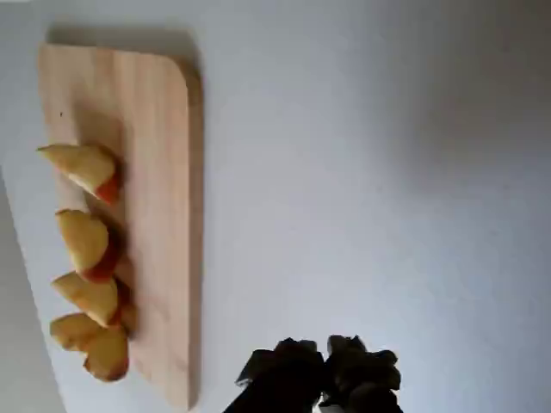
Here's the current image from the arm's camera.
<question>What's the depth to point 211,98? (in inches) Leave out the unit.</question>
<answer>5.6</answer>
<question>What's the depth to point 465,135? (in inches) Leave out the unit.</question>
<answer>3.6</answer>
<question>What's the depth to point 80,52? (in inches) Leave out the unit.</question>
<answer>7.1</answer>
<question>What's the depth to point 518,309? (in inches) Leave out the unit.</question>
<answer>3.8</answer>
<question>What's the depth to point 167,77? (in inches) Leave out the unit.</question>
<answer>5.7</answer>
